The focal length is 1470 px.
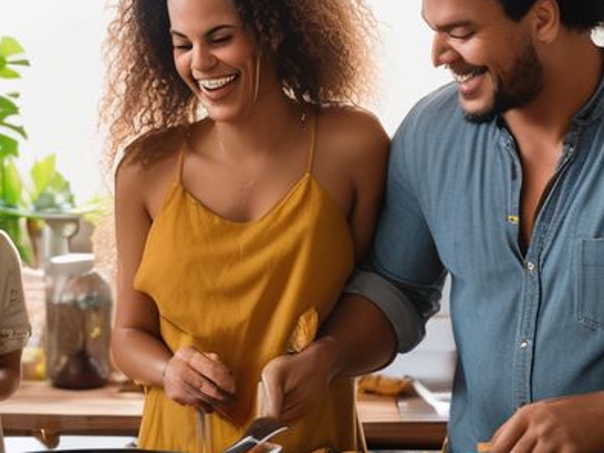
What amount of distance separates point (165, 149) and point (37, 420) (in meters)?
1.09

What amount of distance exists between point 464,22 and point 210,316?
2.13 feet

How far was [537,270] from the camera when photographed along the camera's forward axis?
2198 mm

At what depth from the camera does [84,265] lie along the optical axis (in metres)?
3.86

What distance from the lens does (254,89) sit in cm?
243

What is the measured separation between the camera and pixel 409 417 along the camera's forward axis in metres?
3.45

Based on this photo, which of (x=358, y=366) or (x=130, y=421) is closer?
(x=358, y=366)

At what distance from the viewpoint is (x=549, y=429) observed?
1.84 metres

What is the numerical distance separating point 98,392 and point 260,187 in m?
1.39

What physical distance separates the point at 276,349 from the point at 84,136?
2075mm

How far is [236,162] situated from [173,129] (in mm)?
154

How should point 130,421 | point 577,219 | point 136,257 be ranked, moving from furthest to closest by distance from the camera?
point 130,421 > point 136,257 > point 577,219

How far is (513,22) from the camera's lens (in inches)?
85.6

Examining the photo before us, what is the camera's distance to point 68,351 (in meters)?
3.77

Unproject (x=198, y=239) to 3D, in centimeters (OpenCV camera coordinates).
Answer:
(-17, 2, 245)

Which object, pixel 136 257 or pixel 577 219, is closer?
pixel 577 219

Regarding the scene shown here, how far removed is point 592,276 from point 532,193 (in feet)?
0.56

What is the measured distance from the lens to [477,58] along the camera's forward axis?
2.16 metres

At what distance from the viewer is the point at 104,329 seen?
12.4 ft

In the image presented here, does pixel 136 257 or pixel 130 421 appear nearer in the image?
pixel 136 257

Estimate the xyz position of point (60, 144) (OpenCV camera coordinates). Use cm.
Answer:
(-70, -24, 432)

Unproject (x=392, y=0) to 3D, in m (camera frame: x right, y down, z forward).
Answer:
(0.26, -0.65, 4.27)

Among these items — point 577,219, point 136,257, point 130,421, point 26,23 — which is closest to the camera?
point 577,219
